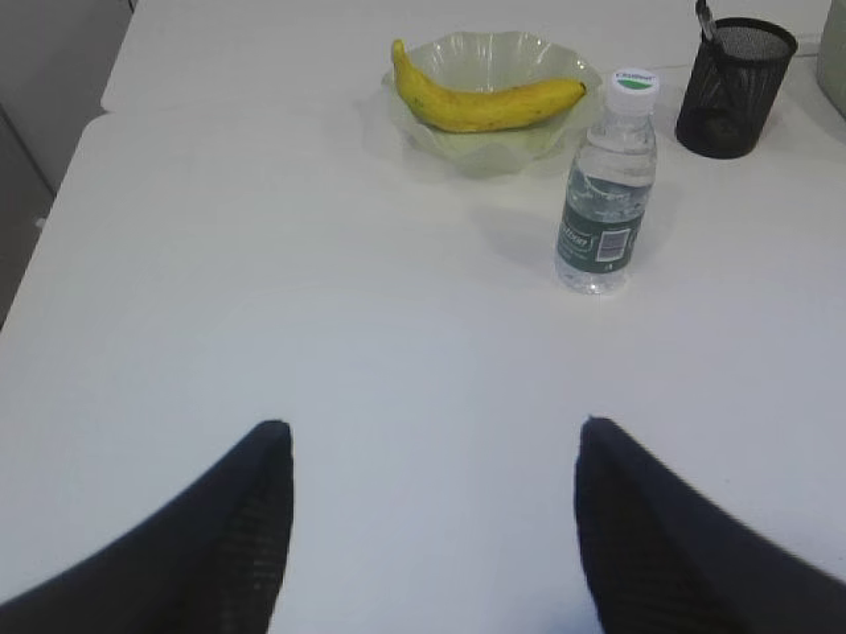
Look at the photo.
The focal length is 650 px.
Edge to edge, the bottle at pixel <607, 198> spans 2.3 inches.
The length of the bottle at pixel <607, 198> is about 7.0 inches.
